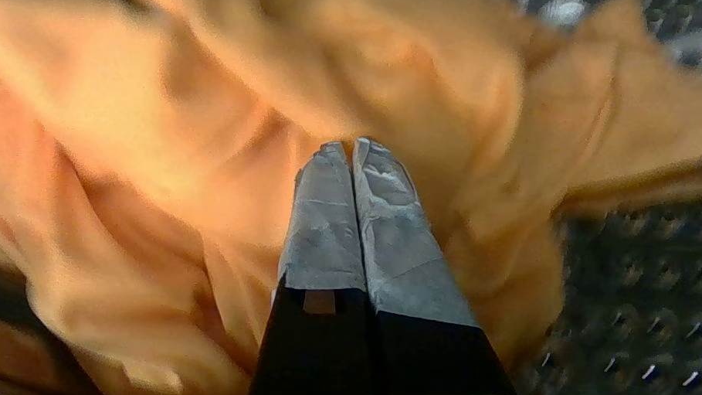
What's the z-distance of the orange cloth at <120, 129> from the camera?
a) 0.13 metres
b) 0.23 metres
a
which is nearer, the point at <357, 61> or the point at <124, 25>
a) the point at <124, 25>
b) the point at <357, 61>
a
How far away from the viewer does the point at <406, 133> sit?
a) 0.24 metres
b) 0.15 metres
b
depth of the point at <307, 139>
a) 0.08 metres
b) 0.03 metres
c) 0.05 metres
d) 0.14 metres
d
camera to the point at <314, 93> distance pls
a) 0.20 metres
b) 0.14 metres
b
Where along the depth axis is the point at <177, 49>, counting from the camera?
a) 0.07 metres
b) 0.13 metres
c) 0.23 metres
b
